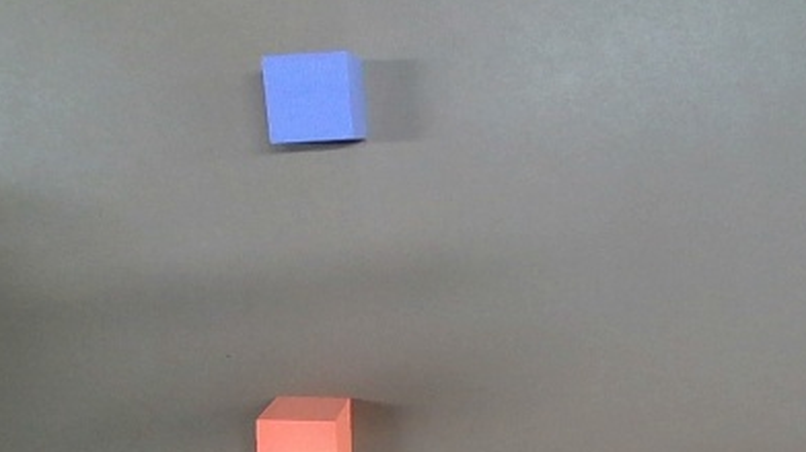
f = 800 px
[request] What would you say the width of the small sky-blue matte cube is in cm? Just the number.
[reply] 6.7
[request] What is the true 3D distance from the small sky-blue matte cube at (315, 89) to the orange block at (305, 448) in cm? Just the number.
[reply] 26.5
